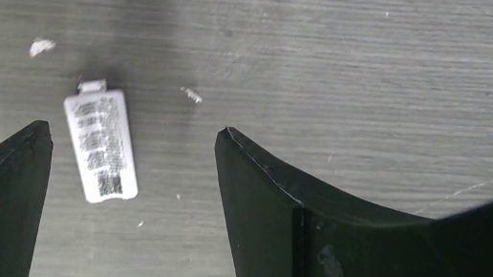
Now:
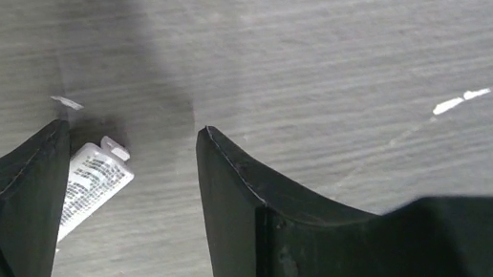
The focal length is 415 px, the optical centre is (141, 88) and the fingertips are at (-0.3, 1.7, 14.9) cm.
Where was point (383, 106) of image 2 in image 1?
[456, 157]
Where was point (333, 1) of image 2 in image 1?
[432, 54]
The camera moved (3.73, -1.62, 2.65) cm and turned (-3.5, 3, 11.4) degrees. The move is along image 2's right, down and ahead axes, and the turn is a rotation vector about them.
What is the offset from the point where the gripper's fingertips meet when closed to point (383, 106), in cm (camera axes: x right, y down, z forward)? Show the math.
Same point in image 1: (456, 157)
Lens distortion: small
Corrected for the turn = (456, 157) rotated by (3.5, -3, -11.4) degrees = (427, 71)
Parallax in x = 427 - 383 = 44 px
Pixels from centre = 427 - 141 = 286 px
Depth = (focal length * move right - pixels from centre * move ahead) / parallax = (415 * 3.73 - 286 * 2.65) / 44 = (1547.95 - 757.9) / 44 = 790.05 / 44 = 18.0 cm
Right of the camera = (x - centre x) * depth / focal length = (383 - 141) * 18.0 / 415 = 10.5 cm
Down from the camera = (y - centre y) * depth / focal length = (106 - 88) * 18.0 / 415 = 0.8 cm
From the fingertips = (right, down, depth) - fingertips = (10.5, 0.8, 18.0) - (-0.3, 1.7, 14.9) = (10.8, -0.9, 3.1) cm
If I closed now, would that point be between the fingertips? no
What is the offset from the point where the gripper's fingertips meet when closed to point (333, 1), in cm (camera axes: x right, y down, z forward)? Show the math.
Same point in image 1: (432, 54)
Lens distortion: small
Corrected for the turn = (432, 54) rotated by (3.5, -3, -11.4) degrees = (389, -24)
Parallax in x = 389 - 333 = 56 px
Pixels from centre = 389 - 141 = 248 px
Depth = (focal length * move right - pixels from centre * move ahead) / parallax = (415 * 3.73 - 248 * 2.65) / 56 = (1547.95 - 657.2) / 56 = 890.75 / 56 = 15.9 cm
Right of the camera ≈ 7.5 cm
Down from the camera ≈ -3.4 cm
From the fingertips = (right, down, depth) - fingertips = (7.5, -3.4, 15.9) - (-0.3, 1.7, 14.9) = (7.8, -5.1, 1.0) cm
If I closed now, would that point be between the fingertips? no
